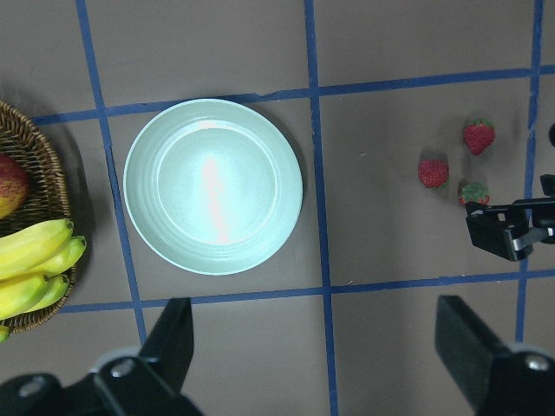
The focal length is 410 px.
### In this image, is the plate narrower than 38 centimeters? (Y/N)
Y

